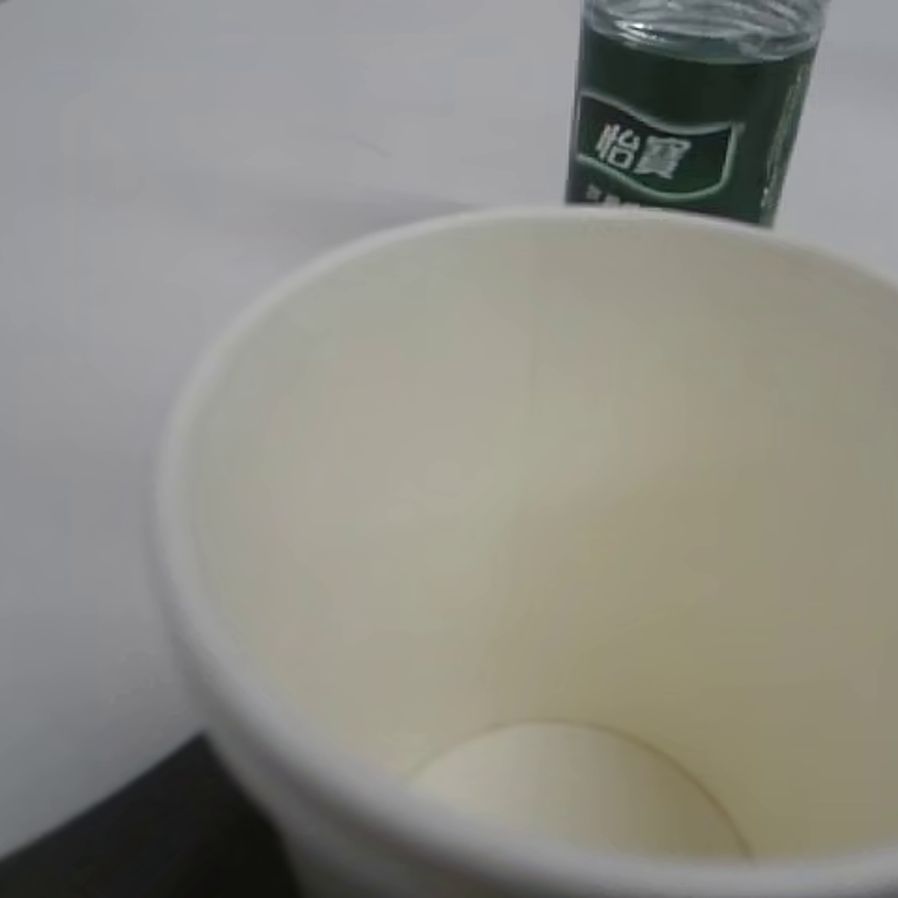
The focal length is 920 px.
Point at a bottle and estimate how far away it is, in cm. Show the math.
Pixel: (693, 113)
Edges: (576, 91), (801, 113)
Apparent span = √((801 − 576)² + (113 − 91)²) = 226 px
True span ≈ 5.4 cm
Depth = focal length × true span ÷ apparent span = 920 × 5.4 ÷ 226 = 22.0 cm
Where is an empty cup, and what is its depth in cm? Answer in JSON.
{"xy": [655, 564], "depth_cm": 12.9}
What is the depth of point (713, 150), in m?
0.211
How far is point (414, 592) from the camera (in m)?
0.117
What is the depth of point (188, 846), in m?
0.072
